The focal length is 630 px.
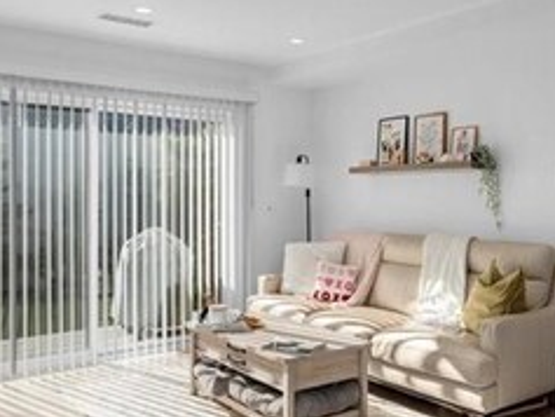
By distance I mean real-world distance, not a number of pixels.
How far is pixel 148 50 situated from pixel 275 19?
1331 mm

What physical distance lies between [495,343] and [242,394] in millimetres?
1470

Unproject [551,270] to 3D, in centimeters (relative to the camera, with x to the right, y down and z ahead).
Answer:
(180, 41, 407)

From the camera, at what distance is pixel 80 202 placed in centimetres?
484

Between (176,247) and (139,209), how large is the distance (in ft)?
1.57

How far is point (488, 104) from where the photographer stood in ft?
15.5

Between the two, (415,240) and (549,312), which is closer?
(549,312)

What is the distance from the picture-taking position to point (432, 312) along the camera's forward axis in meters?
4.52

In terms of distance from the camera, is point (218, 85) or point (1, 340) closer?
point (1, 340)

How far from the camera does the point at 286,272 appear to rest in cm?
565

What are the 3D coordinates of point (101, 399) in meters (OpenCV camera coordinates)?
(-1.14, 1.24, 4.14)

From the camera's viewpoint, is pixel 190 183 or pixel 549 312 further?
pixel 190 183

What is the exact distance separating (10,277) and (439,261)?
312 cm

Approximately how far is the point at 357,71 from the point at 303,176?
1099mm

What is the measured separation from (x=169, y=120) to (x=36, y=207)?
4.35ft

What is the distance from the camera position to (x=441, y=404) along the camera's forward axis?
384cm

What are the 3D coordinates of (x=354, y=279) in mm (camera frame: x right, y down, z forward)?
(655, 599, 5267)

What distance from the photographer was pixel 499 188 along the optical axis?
4.65 metres

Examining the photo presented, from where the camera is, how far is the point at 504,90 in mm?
4607

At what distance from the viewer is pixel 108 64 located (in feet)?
16.5

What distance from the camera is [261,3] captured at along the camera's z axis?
403 cm

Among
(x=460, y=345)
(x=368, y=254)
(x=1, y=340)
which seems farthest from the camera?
(x=368, y=254)

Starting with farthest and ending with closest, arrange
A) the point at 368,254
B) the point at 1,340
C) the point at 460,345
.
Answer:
1. the point at 368,254
2. the point at 1,340
3. the point at 460,345
